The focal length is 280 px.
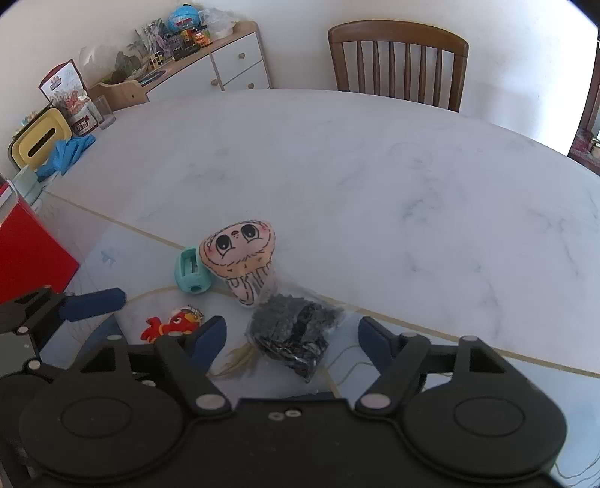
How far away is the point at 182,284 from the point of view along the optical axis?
18.7 cm

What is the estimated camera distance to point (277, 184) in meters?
0.253

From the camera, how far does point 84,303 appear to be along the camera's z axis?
6.12 inches

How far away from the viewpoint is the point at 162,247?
237 mm

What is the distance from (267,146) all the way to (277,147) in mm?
13

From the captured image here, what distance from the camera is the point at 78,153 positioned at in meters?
0.456

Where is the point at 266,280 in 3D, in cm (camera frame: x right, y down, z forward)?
(-1.8, 1.6, 18.0)

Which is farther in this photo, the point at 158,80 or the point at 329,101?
the point at 158,80

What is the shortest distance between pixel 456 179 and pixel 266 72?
1.053m

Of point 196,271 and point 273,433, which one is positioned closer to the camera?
point 273,433

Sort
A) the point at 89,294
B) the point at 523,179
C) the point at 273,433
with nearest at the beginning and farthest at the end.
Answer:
the point at 273,433, the point at 89,294, the point at 523,179

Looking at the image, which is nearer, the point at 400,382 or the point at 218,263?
the point at 400,382

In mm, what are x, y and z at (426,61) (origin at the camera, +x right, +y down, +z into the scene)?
(428, -626, 662)

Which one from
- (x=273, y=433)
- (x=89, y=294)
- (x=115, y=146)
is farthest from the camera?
(x=115, y=146)

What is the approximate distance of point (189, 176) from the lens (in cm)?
29.2

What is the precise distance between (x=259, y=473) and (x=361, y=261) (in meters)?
0.167

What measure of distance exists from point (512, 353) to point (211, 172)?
31.8 cm

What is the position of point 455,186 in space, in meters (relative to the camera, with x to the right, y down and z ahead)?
(0.144, -0.063, 0.214)

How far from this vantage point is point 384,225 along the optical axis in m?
0.205

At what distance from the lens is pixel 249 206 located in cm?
24.3

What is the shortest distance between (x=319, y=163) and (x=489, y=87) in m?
0.912

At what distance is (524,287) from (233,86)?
1010 mm

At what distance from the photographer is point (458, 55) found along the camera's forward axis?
0.560m
